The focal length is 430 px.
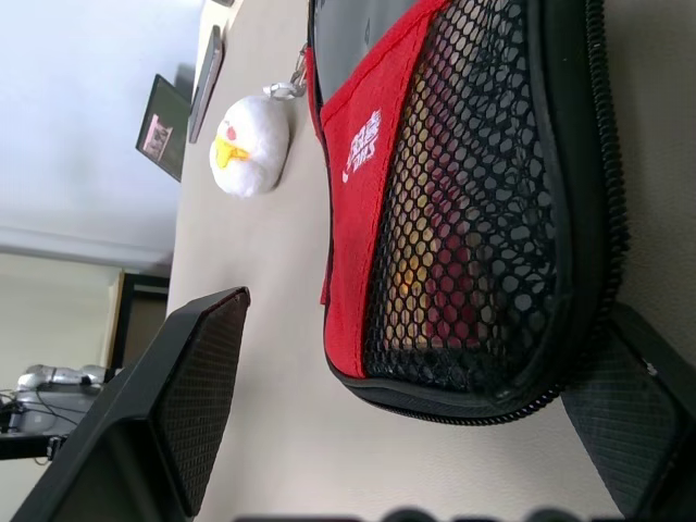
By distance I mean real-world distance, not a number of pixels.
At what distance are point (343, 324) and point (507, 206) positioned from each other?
0.076 metres

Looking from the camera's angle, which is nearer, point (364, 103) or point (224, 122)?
point (364, 103)

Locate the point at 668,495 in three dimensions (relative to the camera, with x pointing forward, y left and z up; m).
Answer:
(0.064, -0.049, -0.035)

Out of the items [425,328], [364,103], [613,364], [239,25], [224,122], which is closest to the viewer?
[613,364]

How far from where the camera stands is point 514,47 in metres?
0.085

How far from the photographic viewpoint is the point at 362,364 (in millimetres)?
127

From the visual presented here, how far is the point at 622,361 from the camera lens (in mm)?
71

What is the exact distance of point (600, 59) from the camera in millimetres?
76

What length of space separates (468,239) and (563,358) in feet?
0.095

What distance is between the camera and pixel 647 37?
9.1 centimetres

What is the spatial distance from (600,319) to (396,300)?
0.164ft

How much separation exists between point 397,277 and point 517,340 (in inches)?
1.69

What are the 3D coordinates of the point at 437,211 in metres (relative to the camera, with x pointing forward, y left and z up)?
(0.103, -0.023, 0.012)

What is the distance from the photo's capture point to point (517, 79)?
3.29 inches

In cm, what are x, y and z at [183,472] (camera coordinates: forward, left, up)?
(6.5, 2.4, -3.2)

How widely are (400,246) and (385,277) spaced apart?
0.44 inches

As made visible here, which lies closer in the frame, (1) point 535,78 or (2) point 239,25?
(1) point 535,78

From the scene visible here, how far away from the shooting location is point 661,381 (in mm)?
64

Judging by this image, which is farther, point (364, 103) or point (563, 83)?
point (364, 103)

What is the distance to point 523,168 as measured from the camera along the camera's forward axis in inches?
3.16

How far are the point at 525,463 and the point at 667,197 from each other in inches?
2.56

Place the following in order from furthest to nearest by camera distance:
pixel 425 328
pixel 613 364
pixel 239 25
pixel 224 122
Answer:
pixel 239 25 → pixel 224 122 → pixel 425 328 → pixel 613 364

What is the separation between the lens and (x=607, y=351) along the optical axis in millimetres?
74
